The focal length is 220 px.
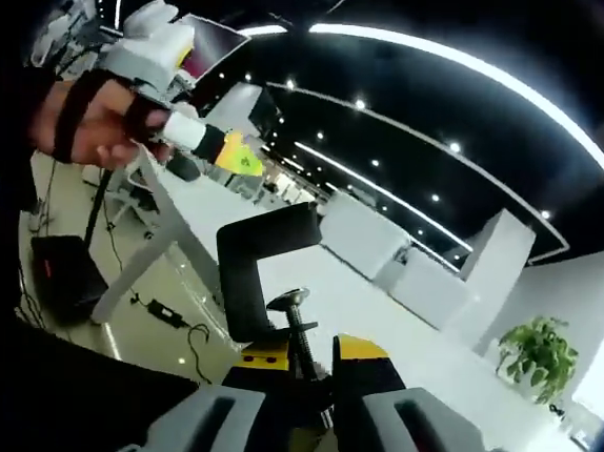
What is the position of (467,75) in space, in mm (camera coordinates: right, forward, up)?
(1730, 1449, 1648)

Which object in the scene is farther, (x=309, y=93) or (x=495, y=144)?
(x=309, y=93)

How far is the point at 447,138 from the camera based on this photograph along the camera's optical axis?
243.8 cm

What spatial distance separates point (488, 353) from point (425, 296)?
2.740ft

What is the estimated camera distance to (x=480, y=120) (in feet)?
5.843

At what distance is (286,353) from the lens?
0.269 feet

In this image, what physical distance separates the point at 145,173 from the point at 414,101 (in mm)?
3172

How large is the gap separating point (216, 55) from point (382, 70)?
9.002 ft

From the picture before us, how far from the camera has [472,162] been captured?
2275 millimetres

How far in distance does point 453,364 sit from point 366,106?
3654mm

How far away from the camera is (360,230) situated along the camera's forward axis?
98.5cm

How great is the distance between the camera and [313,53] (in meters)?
2.731

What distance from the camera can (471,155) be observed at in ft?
7.561

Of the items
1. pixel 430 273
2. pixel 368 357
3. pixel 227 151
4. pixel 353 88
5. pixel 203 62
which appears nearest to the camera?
pixel 368 357

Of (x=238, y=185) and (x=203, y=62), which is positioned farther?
(x=238, y=185)

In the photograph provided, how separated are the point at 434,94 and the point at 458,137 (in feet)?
2.269

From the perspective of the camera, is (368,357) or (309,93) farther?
(309,93)

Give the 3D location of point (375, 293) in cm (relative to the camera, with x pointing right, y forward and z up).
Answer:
(23.9, 68.0, -22.4)

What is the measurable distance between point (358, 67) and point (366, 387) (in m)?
3.475

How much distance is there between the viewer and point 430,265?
2.661 ft

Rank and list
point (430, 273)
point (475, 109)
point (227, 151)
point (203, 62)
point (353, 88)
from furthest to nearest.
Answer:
1. point (353, 88)
2. point (475, 109)
3. point (430, 273)
4. point (203, 62)
5. point (227, 151)

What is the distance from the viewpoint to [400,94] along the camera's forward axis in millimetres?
2448

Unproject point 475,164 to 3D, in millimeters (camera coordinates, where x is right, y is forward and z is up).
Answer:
(2328, 2254, 855)
